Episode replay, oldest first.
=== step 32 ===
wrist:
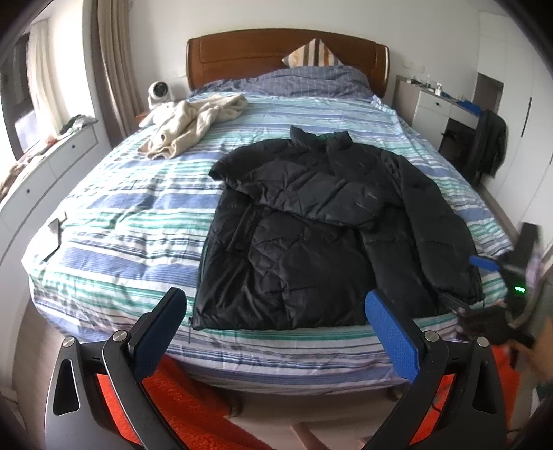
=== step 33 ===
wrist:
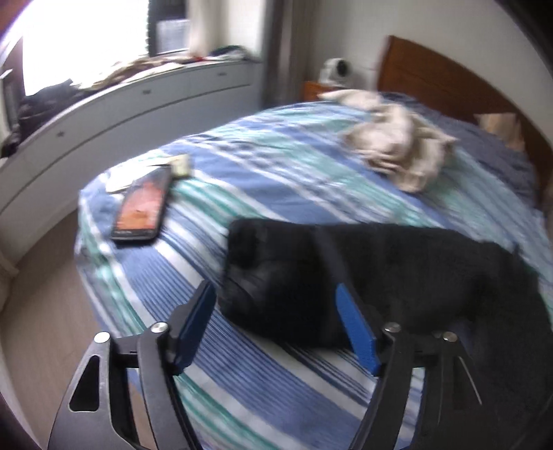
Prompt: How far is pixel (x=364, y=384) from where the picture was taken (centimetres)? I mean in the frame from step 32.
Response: 31.0 centimetres

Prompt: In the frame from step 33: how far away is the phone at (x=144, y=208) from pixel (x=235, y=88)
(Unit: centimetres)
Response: 156.6 centimetres

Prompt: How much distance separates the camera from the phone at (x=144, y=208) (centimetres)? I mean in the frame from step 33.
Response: 25.6 centimetres

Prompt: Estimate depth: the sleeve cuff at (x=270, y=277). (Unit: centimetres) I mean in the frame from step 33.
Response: 17.4 centimetres

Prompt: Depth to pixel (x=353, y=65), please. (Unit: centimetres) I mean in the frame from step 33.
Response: 136.7 centimetres

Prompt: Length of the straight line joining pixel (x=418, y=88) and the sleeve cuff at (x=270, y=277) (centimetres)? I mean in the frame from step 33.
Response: 177.3 centimetres

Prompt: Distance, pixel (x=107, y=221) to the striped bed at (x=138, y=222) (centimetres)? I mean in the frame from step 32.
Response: 9.9 centimetres

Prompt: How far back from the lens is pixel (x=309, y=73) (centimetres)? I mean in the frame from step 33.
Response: 159.8 centimetres

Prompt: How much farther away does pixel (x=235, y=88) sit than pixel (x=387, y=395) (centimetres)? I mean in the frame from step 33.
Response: 134.9 centimetres

